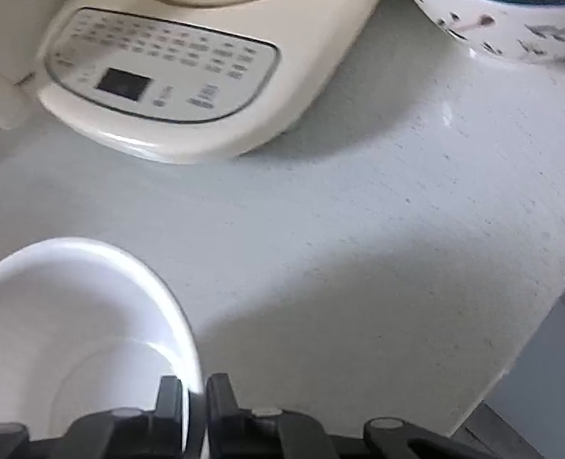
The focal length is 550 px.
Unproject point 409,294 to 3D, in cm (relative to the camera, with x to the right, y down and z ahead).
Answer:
(5.1, 2.5, 21.4)

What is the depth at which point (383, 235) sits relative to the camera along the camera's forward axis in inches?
8.87

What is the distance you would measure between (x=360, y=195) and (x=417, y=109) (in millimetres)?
50

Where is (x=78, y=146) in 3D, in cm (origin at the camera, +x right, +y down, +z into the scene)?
(-11.2, -4.7, 28.7)

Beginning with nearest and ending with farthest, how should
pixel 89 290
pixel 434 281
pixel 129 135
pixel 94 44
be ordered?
pixel 89 290 < pixel 434 281 < pixel 129 135 < pixel 94 44

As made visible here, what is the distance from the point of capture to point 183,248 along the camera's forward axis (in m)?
0.246

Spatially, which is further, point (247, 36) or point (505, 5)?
point (247, 36)

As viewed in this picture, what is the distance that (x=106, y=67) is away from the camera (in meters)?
0.256

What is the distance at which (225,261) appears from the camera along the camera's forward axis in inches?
9.43

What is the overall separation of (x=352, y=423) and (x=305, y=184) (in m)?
0.104

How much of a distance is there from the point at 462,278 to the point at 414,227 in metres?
0.029

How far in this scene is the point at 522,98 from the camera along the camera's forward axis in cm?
23.0

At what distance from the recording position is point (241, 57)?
0.233 metres

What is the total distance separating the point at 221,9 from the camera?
0.811ft

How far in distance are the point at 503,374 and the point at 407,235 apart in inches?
2.70

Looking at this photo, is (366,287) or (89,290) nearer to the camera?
(89,290)

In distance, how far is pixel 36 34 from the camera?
29.0cm
